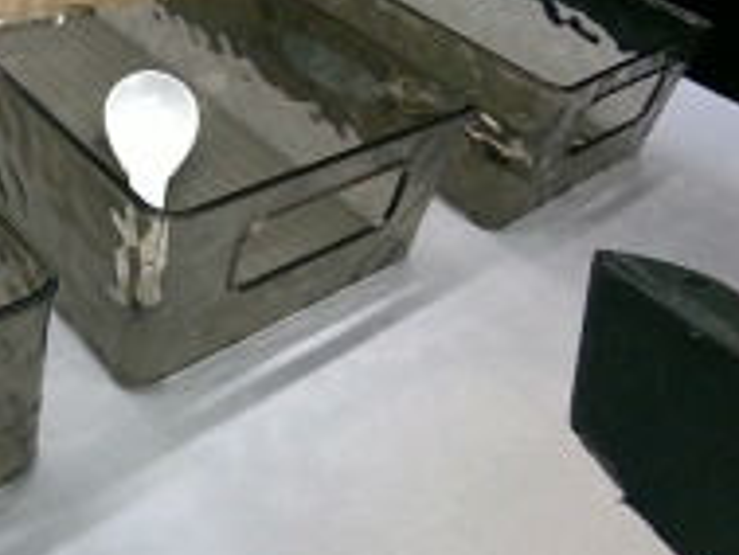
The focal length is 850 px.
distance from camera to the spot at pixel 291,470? 10.7 in
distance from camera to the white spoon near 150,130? 14.3 in
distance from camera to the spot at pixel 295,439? 11.1 in
